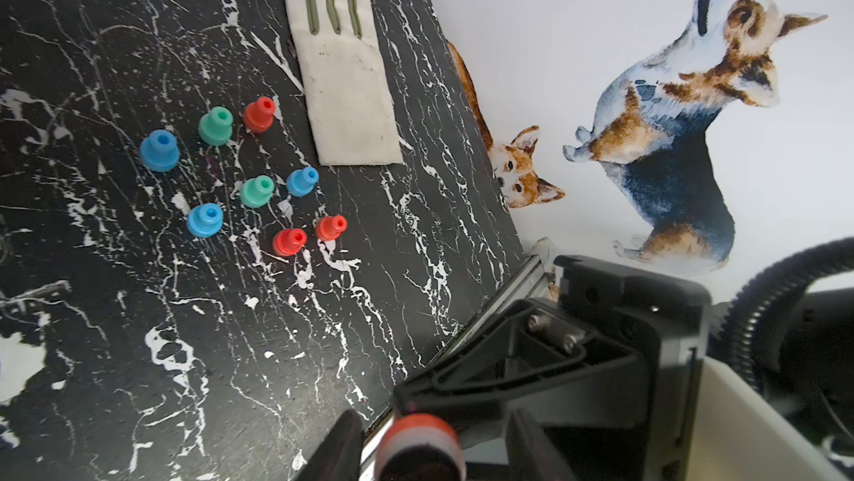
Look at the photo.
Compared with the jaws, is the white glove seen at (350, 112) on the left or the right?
Left.
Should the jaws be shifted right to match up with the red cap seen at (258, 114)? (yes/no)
No.
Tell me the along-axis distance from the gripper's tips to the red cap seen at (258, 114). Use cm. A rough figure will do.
About 28 centimeters.
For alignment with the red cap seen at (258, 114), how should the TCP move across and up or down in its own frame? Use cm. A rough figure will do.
18 centimeters to the left; 4 centimeters up.
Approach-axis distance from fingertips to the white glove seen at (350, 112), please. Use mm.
About 395 millimeters.
